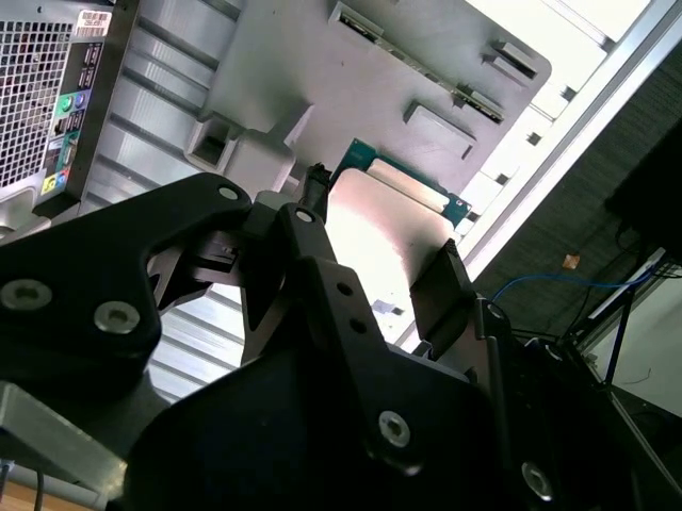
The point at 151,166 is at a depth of 36.2 cm.
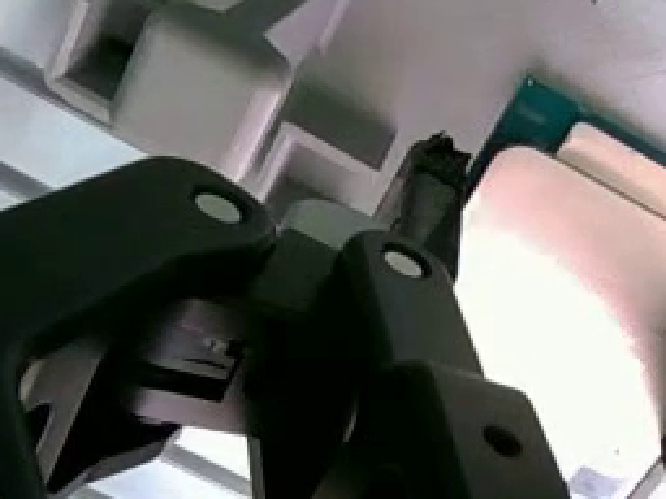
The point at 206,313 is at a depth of 11.0 cm.
